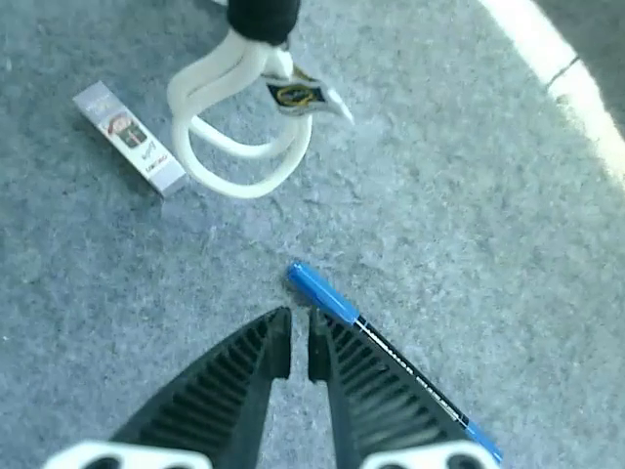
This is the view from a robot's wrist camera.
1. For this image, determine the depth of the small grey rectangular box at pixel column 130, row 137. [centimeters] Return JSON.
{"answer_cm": 20.2}
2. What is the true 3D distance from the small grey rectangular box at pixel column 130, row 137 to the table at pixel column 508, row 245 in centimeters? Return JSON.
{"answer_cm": 20.4}
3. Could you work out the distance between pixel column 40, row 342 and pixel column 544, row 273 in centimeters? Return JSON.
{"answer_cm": 25.5}
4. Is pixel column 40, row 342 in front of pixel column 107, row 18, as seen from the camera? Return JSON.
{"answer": true}
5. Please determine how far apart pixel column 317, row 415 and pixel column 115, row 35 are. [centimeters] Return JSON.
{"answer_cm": 21.6}
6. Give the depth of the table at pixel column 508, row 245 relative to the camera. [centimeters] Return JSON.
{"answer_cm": 24.8}
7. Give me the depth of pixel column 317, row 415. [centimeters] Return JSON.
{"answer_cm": 20.8}
